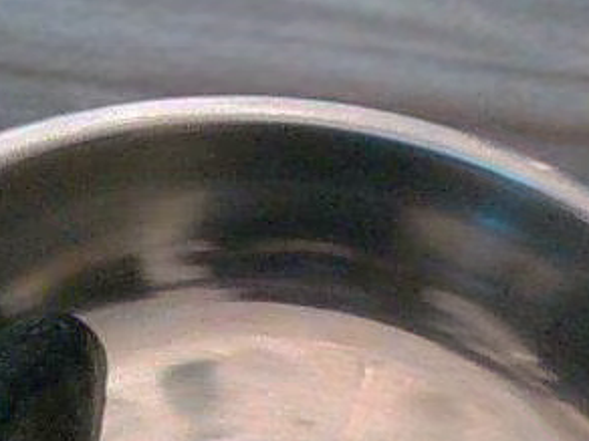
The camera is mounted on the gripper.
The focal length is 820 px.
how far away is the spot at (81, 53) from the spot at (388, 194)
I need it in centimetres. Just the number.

7.8

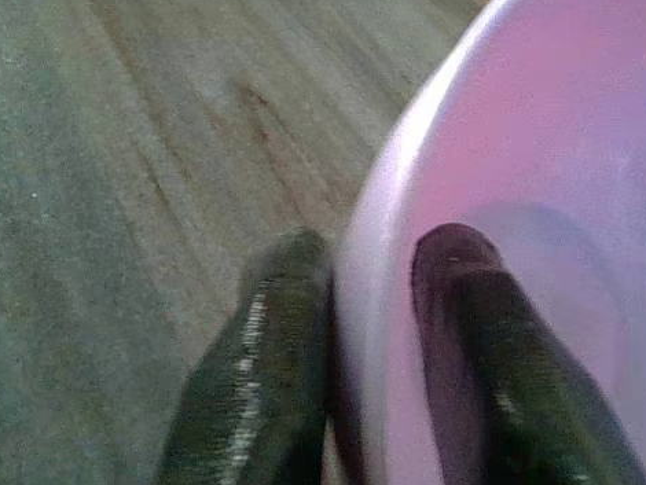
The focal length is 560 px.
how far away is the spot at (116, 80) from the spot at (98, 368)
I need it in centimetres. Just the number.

9.3

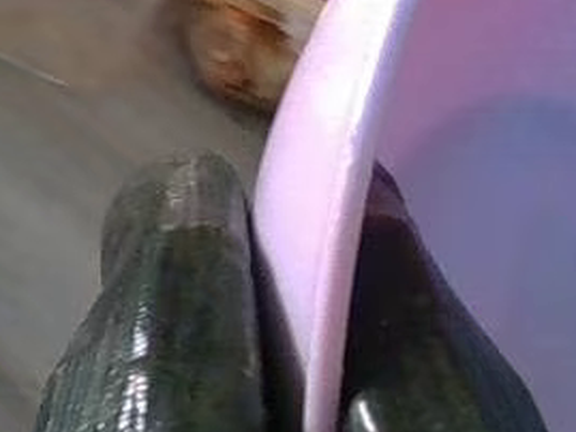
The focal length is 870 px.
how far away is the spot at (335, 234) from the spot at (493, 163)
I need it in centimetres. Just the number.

7.6

